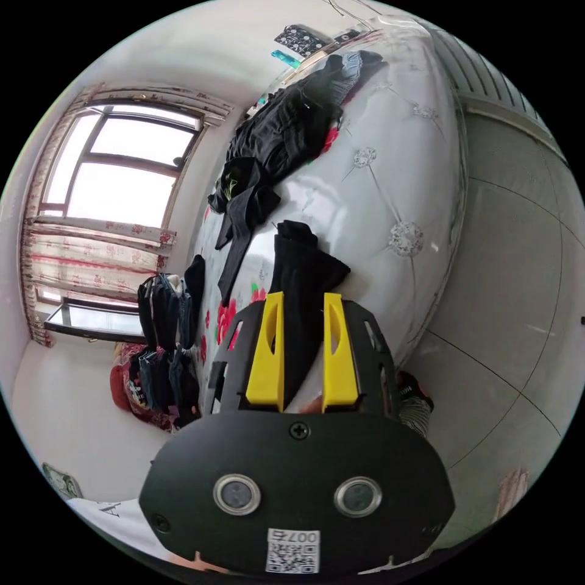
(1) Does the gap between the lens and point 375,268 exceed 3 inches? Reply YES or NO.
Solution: YES
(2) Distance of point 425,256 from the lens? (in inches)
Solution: roughly 6 inches
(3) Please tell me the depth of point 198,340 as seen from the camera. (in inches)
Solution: roughly 39 inches
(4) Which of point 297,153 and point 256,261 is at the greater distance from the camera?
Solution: point 256,261
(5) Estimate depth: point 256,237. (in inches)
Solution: roughly 18 inches
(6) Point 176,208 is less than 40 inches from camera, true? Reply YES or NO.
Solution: NO
